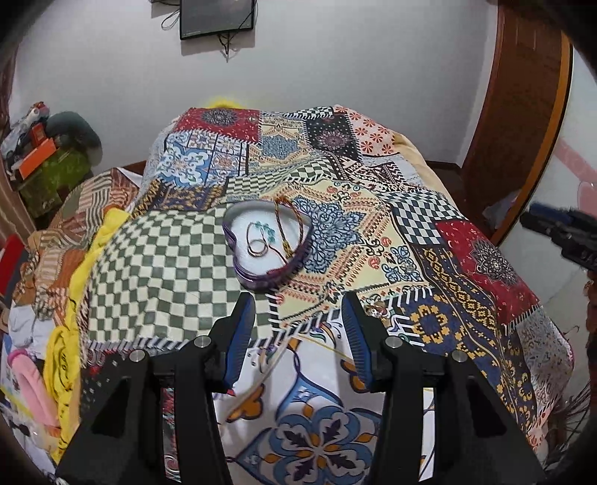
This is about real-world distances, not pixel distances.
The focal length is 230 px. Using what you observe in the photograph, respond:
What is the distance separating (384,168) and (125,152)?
1552 millimetres

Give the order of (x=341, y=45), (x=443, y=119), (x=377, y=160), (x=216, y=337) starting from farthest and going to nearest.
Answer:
1. (x=443, y=119)
2. (x=341, y=45)
3. (x=377, y=160)
4. (x=216, y=337)

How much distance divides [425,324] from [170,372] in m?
0.200

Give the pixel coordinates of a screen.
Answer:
[216, 18]

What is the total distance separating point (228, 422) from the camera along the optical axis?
0.413 ft

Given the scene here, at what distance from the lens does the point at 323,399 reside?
0.131m

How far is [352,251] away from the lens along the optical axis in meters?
0.236

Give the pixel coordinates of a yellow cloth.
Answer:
[82, 278]

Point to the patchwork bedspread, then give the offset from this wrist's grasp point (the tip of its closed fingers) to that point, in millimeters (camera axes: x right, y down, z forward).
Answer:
(335,238), offset (44, -37, 141)

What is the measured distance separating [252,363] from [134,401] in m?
0.143

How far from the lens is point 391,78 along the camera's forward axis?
116.4cm

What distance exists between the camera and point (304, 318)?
0.197 m

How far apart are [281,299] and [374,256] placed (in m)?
0.107

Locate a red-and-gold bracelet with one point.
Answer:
[287,223]

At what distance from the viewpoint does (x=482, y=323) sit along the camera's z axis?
16.9 centimetres

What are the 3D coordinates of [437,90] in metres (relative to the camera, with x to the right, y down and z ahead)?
(1.054, -1.150, 1.231)

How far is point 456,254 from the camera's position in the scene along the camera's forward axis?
281mm

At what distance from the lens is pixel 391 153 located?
60.6 centimetres

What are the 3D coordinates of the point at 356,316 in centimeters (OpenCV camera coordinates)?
(2.6, 3.3, 9.6)

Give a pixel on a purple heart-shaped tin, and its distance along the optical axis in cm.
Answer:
[238,249], 24.1 cm

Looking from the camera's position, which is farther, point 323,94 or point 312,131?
point 323,94

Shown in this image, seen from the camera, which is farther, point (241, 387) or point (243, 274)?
point (243, 274)
